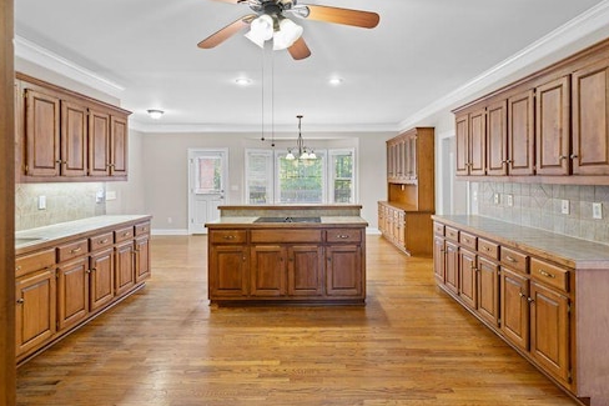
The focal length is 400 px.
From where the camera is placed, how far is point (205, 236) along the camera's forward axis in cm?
852

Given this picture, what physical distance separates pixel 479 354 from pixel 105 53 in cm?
421

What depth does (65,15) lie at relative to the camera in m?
2.93

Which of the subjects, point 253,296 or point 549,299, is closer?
point 549,299

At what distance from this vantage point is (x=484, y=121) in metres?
3.82

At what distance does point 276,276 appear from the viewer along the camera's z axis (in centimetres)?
404

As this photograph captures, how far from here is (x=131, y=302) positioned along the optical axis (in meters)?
4.25

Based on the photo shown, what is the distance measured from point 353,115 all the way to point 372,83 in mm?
2574

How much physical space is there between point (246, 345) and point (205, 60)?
2.80 m

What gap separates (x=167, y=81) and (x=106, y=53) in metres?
1.18

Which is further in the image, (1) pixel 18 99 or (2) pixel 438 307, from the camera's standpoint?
(2) pixel 438 307

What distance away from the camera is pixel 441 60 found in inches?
158

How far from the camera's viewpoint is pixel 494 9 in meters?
2.77

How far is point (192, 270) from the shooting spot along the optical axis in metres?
5.66

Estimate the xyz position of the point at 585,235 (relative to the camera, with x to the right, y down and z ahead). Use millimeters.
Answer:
(2071, 236, 2866)

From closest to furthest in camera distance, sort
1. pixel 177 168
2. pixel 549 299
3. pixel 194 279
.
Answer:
pixel 549 299 < pixel 194 279 < pixel 177 168

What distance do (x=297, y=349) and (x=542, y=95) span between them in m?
2.66

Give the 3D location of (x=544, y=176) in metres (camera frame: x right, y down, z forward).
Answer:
(1.80, -0.20, 2.91)

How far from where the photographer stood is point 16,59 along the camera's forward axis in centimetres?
355

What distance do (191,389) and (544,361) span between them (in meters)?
2.24

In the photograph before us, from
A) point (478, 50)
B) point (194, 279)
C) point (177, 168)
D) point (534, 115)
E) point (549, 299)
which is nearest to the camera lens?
point (549, 299)

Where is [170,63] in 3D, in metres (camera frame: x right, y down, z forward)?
(-1.42, -1.48, 4.16)

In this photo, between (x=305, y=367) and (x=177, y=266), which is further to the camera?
(x=177, y=266)
